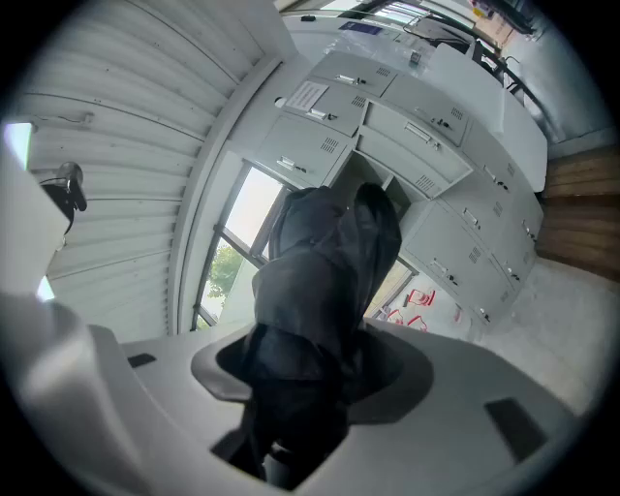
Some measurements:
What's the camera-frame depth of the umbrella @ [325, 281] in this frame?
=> 8.4 cm
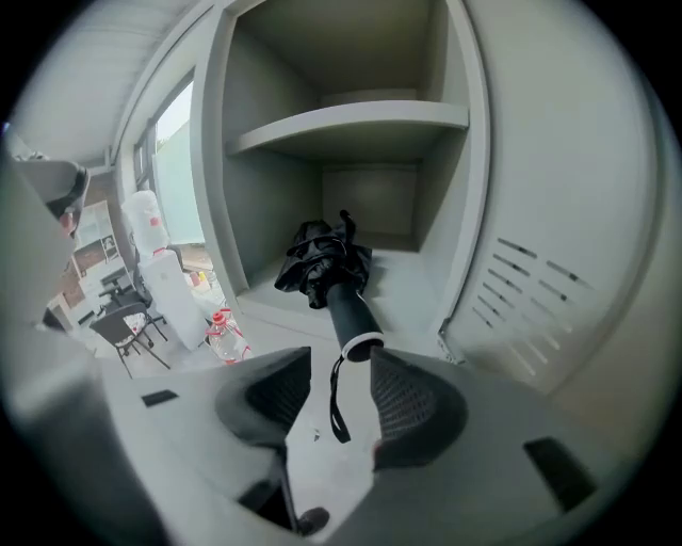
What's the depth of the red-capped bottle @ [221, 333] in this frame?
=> 79.8 cm
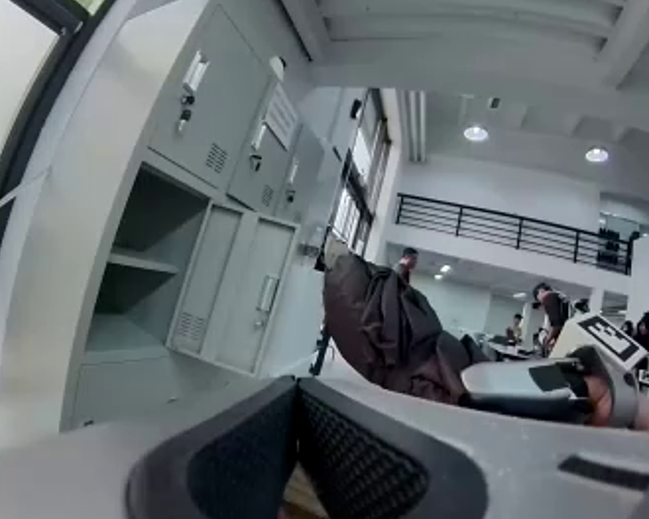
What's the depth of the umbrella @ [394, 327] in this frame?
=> 22.0 cm
